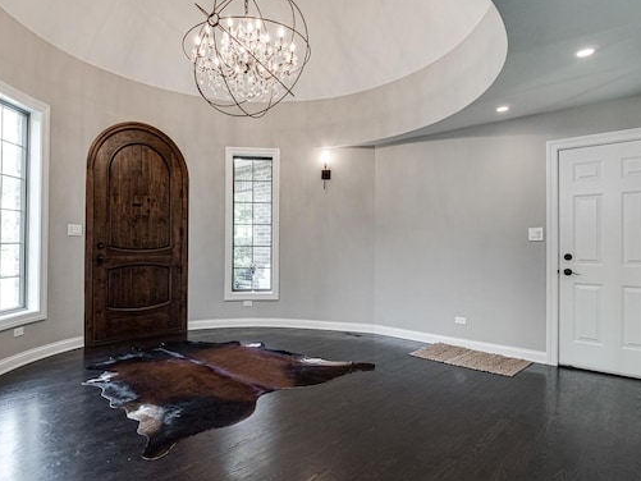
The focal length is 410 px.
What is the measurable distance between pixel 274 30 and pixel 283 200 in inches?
83.5

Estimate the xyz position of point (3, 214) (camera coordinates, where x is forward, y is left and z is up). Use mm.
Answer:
(3633, 2888, 239)

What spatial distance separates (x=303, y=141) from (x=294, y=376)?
328cm

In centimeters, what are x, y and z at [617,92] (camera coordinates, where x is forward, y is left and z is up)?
(366, -252, 125)

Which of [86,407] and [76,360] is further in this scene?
[76,360]

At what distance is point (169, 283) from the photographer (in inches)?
203

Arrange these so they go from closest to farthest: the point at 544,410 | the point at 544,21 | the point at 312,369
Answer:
1. the point at 544,21
2. the point at 544,410
3. the point at 312,369

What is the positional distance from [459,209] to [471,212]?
0.14 m

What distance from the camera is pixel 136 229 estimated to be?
191 inches

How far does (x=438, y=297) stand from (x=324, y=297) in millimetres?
1484

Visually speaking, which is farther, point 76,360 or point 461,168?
point 461,168

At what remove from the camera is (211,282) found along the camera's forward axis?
5430 millimetres

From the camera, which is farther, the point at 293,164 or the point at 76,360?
the point at 293,164

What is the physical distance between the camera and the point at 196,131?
5368mm

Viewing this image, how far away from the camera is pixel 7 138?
12.1ft

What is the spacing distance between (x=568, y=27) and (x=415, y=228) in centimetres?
283

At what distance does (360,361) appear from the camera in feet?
13.5

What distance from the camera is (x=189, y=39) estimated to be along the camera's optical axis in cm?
505

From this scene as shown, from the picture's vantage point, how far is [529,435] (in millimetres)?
2574

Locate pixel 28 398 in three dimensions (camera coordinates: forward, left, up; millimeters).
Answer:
(2931, 2146, -1162)

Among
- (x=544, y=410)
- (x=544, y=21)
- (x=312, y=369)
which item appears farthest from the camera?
(x=312, y=369)

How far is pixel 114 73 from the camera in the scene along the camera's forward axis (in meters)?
4.68

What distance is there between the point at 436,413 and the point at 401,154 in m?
3.31
